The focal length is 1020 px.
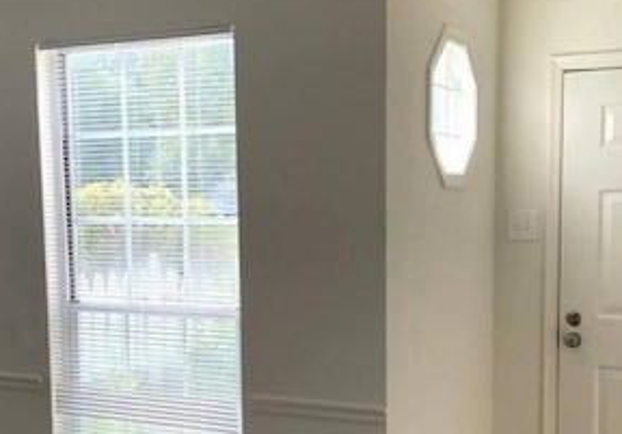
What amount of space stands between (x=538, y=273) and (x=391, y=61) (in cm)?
132

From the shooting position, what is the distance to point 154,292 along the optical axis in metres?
3.76

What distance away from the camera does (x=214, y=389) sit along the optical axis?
12.0 ft

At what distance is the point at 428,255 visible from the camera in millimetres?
3630

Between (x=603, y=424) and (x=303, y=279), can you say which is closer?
(x=303, y=279)

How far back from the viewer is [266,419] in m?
3.52

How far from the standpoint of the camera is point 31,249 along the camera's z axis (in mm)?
3940

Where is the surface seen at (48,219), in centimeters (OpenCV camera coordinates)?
(-101, 1, 392)

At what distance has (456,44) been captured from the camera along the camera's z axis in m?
3.83

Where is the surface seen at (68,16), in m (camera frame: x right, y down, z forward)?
(-0.90, -0.74, 3.83)

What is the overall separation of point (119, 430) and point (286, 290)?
94cm

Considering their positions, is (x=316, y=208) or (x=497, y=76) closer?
(x=316, y=208)

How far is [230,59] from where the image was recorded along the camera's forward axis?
3.57 m

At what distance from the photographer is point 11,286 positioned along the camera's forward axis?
13.1ft

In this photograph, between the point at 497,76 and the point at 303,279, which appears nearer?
the point at 303,279

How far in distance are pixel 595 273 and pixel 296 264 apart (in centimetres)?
136

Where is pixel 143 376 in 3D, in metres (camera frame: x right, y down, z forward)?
(-0.63, 0.60, 3.79)

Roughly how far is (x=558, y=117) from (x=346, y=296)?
1341mm

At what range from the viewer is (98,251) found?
12.8 feet

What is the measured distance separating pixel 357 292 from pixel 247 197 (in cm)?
52

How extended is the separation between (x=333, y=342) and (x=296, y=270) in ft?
0.90
